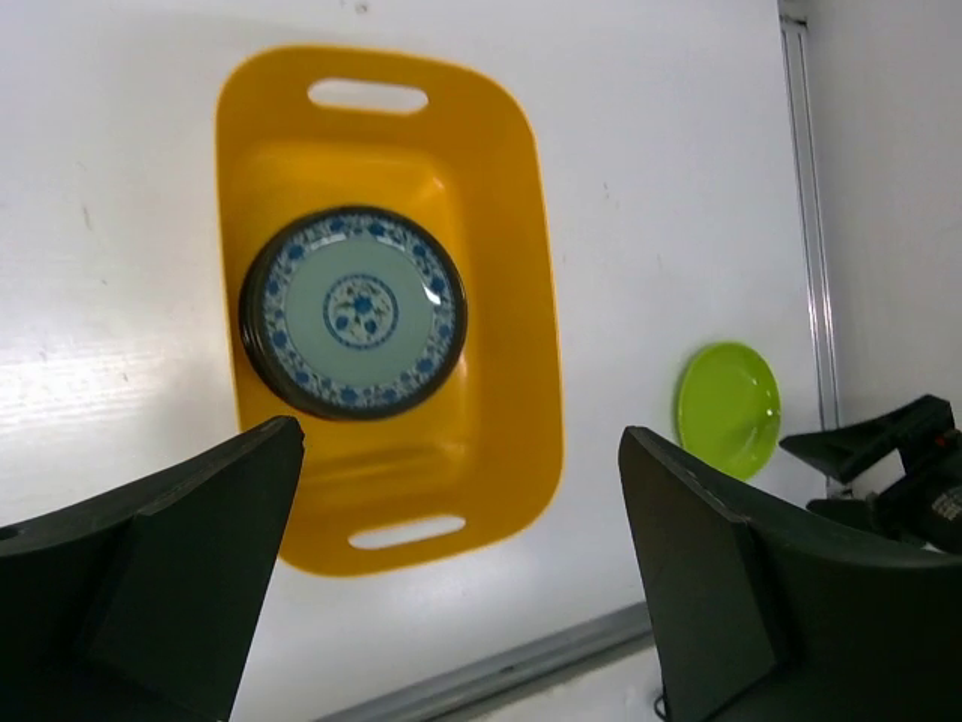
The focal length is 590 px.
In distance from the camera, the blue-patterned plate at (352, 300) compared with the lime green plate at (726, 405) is closer.
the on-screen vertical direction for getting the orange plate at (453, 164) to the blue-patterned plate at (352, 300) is down
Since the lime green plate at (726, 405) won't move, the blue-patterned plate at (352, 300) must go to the right in the image to meet it.
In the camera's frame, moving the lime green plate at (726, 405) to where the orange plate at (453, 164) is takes 11.3 inches left, 8.1 inches up and 5.9 inches back.
